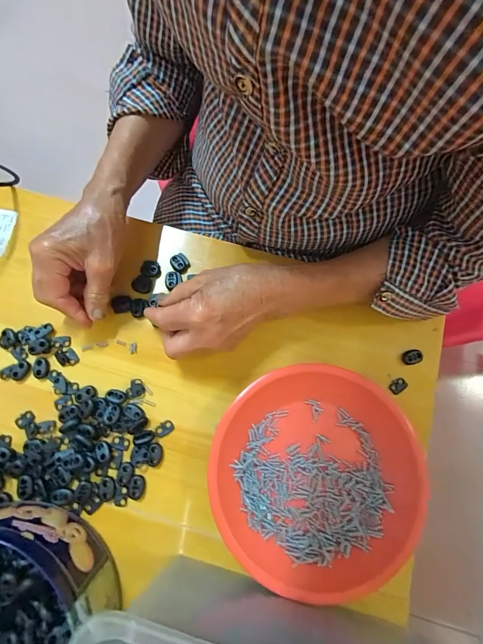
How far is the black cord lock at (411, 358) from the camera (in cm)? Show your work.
Endpoints: (400, 357), (423, 357)
Actual span ≈ 2.4 cm
Span in pixels = 423 − 400 = 23 px
Focal length ≈ 320 px
Depth = focal length × actual span / span in pixels = 320 × 2.4 / 23 = 33.4 cm
